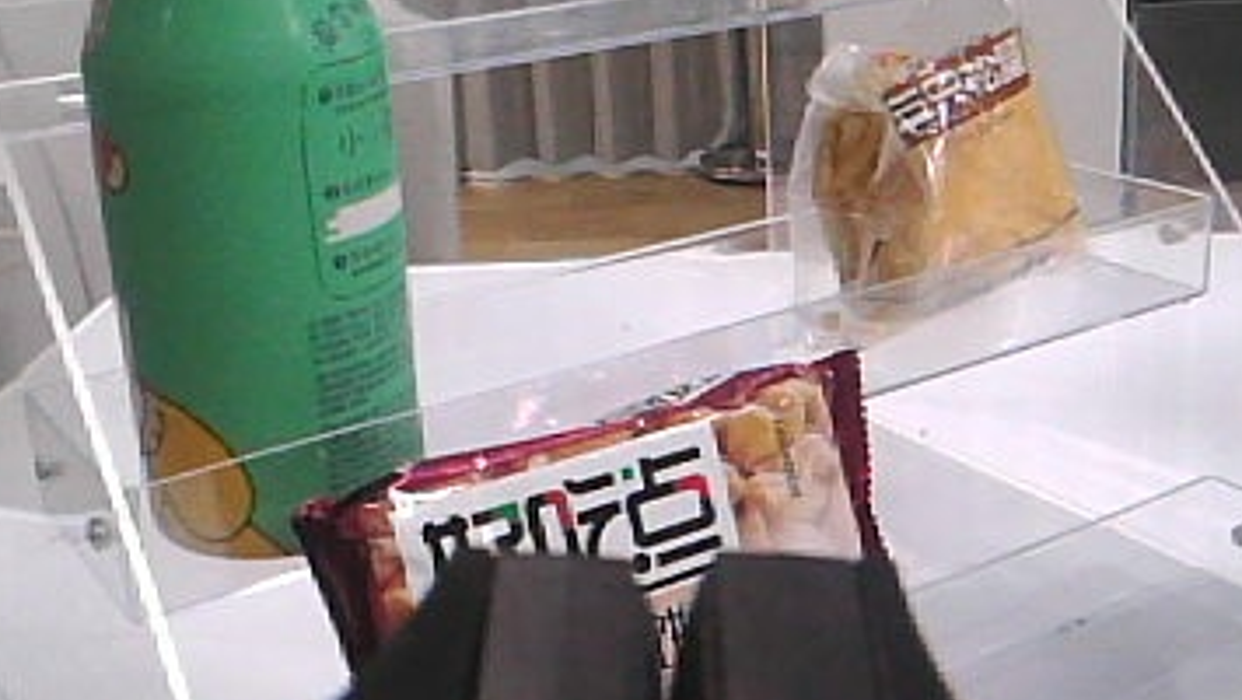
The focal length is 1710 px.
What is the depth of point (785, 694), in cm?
9.6
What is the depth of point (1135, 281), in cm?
52.8
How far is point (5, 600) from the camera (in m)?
0.598
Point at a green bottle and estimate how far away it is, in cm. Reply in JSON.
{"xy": [232, 57], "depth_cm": 35.6}
